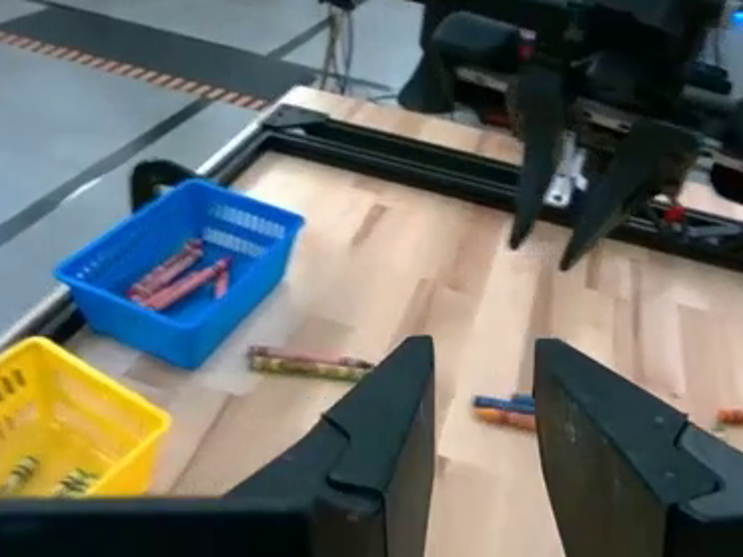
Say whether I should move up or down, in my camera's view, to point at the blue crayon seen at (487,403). Down.
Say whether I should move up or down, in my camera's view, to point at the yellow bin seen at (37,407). Down.
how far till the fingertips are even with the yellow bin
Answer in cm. 23.8 centimeters.
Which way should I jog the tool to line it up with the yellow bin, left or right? Left.
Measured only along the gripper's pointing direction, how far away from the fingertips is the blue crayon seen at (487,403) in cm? 30.1 centimeters.
